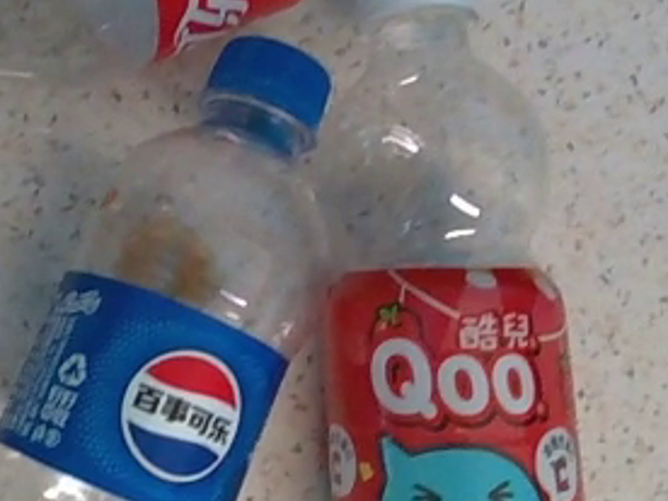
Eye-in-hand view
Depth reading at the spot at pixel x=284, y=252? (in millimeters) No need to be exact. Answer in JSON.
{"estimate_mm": 214}

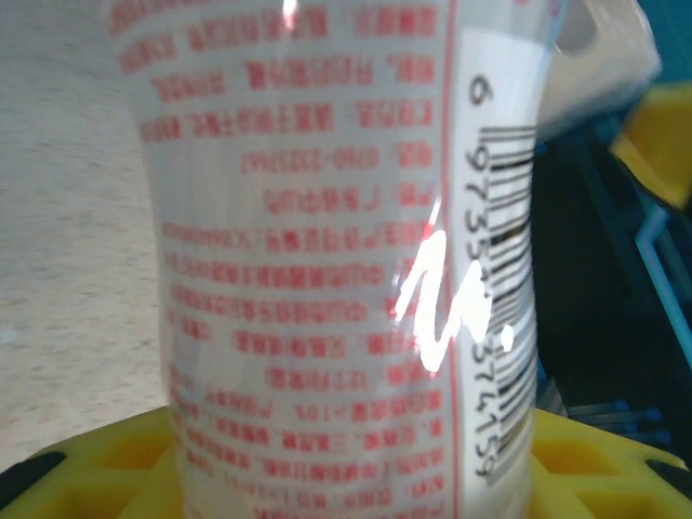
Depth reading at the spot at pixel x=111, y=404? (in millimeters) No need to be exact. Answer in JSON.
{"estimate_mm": 247}

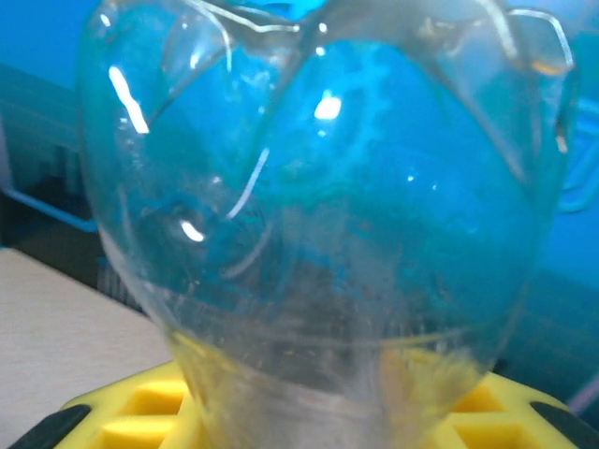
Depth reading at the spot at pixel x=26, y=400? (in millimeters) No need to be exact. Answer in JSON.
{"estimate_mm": 549}

